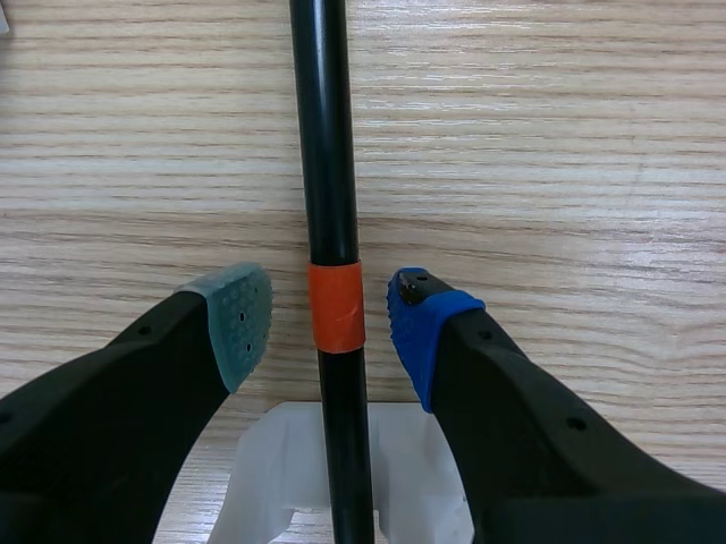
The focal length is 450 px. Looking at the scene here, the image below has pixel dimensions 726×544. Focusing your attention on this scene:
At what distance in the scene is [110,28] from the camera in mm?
110

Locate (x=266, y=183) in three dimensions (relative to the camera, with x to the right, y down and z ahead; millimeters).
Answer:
(-29, -24, 123)

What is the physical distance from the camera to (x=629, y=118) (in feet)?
0.377

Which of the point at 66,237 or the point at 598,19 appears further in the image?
the point at 66,237

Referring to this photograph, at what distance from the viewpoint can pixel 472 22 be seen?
10.8cm

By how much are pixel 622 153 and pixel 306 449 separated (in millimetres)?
124

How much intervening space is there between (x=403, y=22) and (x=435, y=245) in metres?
0.058

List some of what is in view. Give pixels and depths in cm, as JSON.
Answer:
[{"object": "stand", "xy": [271, 482], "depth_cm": 12.7}]

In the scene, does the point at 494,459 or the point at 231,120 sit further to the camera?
the point at 231,120

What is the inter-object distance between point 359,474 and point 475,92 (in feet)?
0.335

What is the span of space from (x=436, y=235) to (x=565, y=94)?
49 millimetres

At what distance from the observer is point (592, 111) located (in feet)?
0.376

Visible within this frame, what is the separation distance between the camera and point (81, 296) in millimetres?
136

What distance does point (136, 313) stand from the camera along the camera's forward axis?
13.8cm

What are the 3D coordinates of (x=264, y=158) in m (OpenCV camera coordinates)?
(-0.029, -0.030, 0.120)

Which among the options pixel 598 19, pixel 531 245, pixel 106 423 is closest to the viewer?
pixel 106 423

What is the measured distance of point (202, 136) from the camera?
119 millimetres

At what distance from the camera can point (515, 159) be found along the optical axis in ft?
0.391
